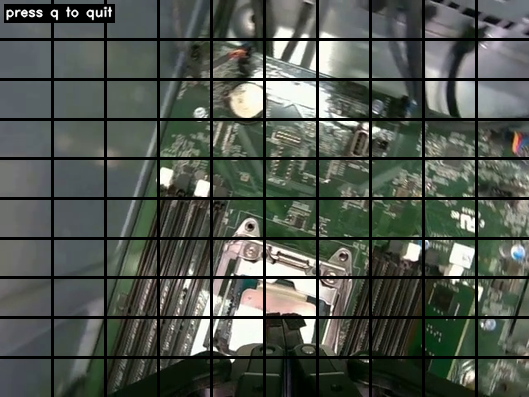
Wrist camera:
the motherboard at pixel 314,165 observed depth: 18.8 centimeters.
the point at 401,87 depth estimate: 20.0 centimeters.
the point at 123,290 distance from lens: 18.5 centimeters.
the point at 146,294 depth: 18.5 centimeters.
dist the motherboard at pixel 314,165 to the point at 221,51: 8.4 centimeters.
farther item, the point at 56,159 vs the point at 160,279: The point at 160,279.
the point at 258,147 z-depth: 18.7 centimeters.
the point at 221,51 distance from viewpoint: 18.7 centimeters.
